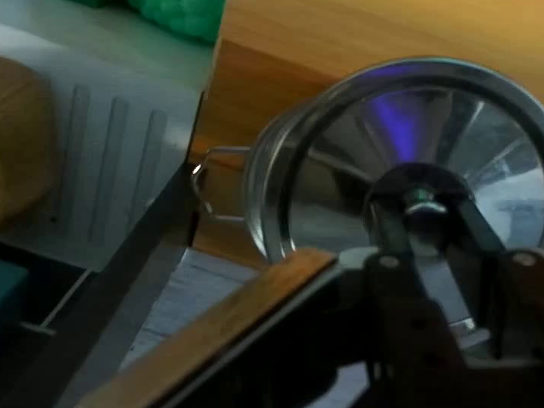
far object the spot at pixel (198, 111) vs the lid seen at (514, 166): The spot at pixel (198, 111).
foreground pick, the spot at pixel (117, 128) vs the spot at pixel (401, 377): The spot at pixel (401, 377).
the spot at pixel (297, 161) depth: 17.9 cm.
